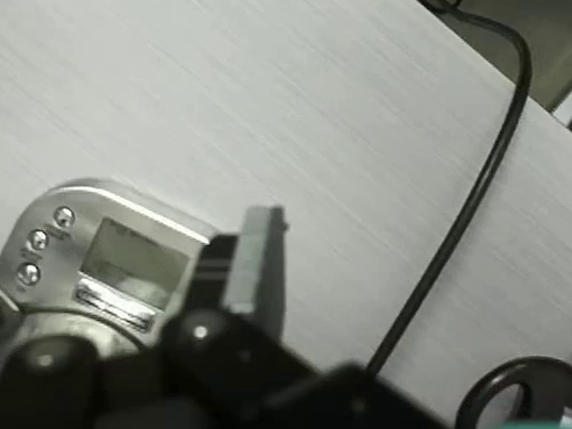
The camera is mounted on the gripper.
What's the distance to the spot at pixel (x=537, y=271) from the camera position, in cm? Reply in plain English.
The spot at pixel (x=537, y=271) has a depth from the camera of 57.4 cm.
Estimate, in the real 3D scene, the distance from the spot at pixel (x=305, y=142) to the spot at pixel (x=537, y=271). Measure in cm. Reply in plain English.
As the crow flies, the spot at pixel (x=305, y=142) to the spot at pixel (x=537, y=271) is 18.1 cm.
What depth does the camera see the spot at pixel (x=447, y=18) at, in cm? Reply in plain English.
In this image, the depth of the spot at pixel (x=447, y=18) is roughly 152.7 cm.
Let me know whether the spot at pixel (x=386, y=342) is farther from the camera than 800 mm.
No
